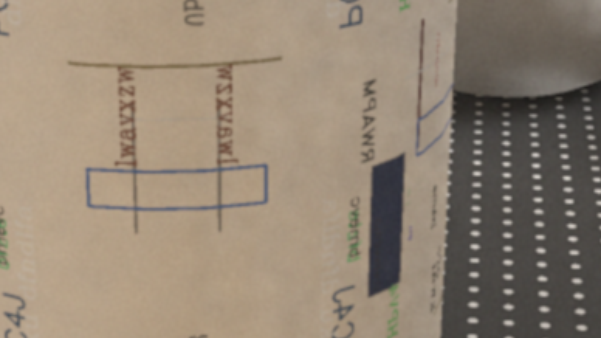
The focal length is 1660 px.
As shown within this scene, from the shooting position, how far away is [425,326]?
261 mm

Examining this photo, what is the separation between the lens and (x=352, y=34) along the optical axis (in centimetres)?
22.6

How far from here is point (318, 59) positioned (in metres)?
0.224

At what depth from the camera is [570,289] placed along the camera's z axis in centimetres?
44.1

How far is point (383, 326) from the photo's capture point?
0.248m

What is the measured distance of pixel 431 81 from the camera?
0.244 meters
